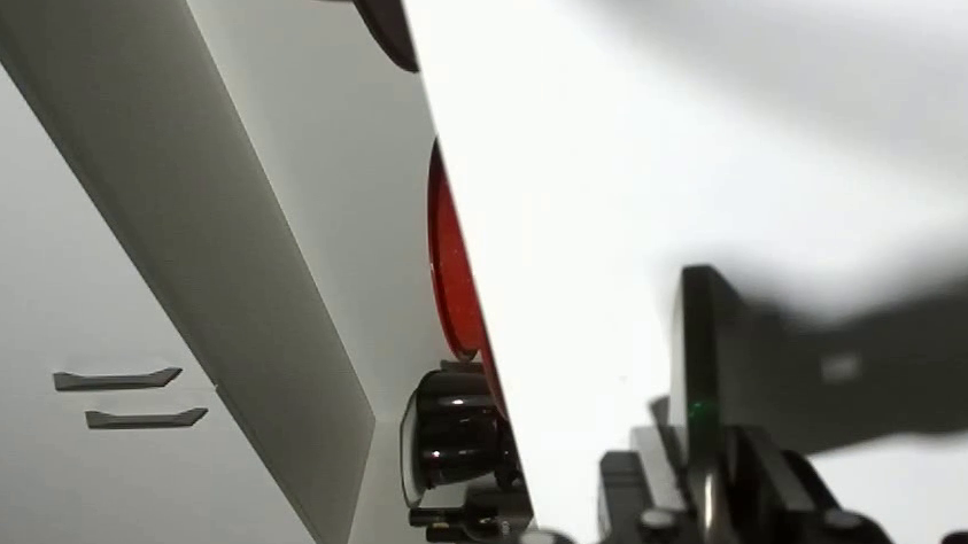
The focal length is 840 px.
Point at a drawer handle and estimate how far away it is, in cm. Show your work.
Location: (68, 381)
Endpoints: (53, 382), (176, 377)
Apparent span = √((176 − 53)² + (382 − 377)²) = 123 px
True span ≈ 16.0 cm
Distance = focal length × true span / apparent span = 840 × 16.0 / 123 = 109.3 cm
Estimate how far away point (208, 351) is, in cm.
102.4
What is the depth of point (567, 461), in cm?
18.7
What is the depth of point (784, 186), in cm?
13.7
